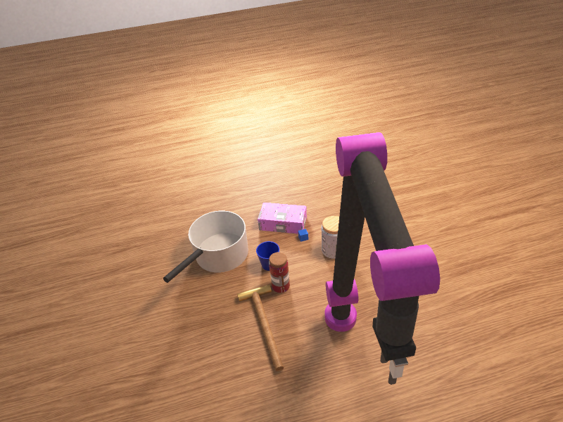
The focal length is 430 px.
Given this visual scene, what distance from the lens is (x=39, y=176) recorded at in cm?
202.4

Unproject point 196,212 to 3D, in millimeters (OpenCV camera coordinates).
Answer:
(-346, 4, 1762)

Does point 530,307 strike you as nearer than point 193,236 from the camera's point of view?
Yes

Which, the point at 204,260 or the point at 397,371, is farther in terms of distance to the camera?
the point at 204,260

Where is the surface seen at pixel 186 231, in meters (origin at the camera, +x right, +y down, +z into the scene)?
(-0.371, 0.081, 1.680)

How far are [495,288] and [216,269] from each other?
0.923 metres

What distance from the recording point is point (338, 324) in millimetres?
1290

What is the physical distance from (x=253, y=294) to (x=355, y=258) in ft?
1.514

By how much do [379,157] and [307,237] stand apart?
0.837m

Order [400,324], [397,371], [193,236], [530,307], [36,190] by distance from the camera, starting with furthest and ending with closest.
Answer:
[36,190], [193,236], [530,307], [397,371], [400,324]

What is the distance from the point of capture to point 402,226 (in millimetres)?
672

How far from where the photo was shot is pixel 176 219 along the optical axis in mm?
1735

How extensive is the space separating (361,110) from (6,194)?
1.747 metres

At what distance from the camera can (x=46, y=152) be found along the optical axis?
217.6 centimetres

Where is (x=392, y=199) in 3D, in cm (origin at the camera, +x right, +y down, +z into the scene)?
(18.2, -1.9, 71.0)

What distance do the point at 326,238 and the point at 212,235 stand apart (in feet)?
1.479

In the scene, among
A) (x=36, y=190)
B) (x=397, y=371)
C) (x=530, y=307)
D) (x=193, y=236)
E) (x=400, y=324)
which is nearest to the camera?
(x=400, y=324)

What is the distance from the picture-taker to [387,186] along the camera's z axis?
0.731m

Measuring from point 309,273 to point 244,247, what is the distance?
9.59 inches

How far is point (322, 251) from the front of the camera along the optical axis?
5.042 ft

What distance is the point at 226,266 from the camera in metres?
1.499

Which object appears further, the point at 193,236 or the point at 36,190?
the point at 36,190

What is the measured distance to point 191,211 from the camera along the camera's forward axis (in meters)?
1.768
